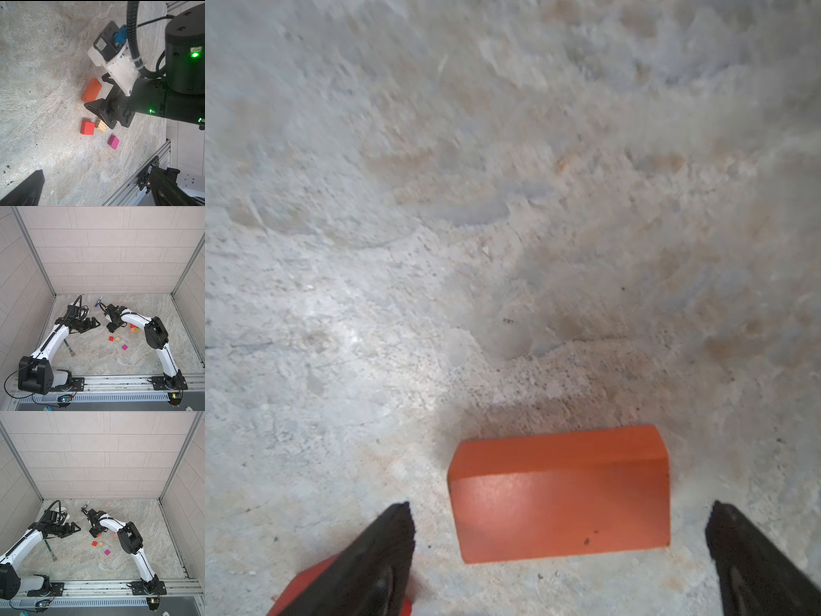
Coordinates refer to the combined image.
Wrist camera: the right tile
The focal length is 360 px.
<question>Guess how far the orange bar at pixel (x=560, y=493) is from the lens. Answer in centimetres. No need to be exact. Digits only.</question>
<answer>10</answer>
